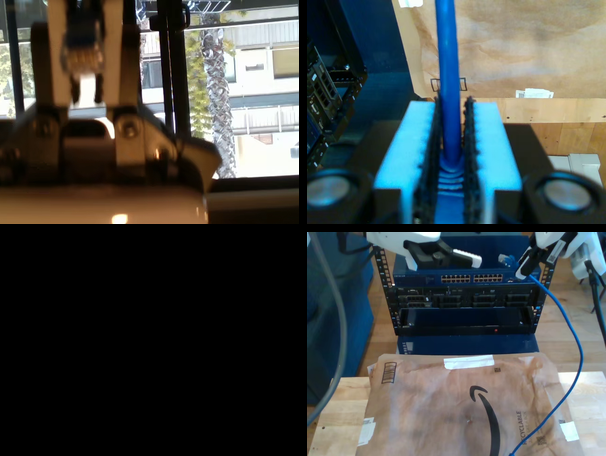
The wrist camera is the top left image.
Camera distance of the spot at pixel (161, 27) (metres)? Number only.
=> 2.441
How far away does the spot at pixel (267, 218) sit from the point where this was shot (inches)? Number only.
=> 98.8
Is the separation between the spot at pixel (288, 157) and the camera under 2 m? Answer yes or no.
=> No
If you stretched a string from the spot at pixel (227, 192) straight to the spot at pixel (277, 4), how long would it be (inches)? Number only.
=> 47.7
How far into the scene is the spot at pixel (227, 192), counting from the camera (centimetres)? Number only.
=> 255.8
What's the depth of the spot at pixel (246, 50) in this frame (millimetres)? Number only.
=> 2668
